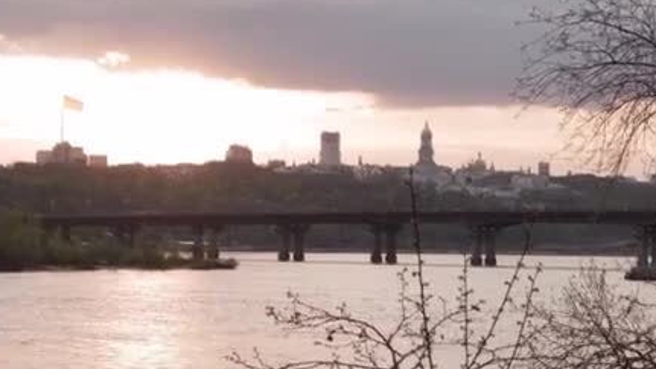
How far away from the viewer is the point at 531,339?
9495 mm

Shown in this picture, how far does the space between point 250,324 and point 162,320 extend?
5.57m

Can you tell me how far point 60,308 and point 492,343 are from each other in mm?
34670

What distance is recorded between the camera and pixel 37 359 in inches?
1904

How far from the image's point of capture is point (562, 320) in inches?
477

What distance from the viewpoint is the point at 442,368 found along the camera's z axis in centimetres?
4309

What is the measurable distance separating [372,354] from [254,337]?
49.0m

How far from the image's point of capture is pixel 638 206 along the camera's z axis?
10.9 metres

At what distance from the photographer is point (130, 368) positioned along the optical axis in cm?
4621

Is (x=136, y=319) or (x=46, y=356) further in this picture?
(x=136, y=319)

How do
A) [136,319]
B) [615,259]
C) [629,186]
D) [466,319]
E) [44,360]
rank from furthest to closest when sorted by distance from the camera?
[136,319] > [44,360] > [615,259] > [629,186] > [466,319]

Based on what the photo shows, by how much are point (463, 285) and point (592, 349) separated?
2030 mm

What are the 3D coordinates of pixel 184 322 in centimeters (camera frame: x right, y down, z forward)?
(-689, 664, 6942)

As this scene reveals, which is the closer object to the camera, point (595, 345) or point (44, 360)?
point (595, 345)

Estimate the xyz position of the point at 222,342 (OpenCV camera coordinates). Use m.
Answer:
(-4.10, 6.15, 56.18)

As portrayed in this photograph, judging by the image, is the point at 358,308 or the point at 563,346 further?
the point at 358,308

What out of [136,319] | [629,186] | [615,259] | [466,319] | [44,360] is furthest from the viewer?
[136,319]

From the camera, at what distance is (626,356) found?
1014 centimetres

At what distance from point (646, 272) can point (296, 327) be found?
6.70 metres

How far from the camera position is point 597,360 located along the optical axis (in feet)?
33.2

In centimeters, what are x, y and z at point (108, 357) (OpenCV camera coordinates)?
(-764, 603, 5032)

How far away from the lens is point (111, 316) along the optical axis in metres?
73.6

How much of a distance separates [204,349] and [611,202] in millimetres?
43526
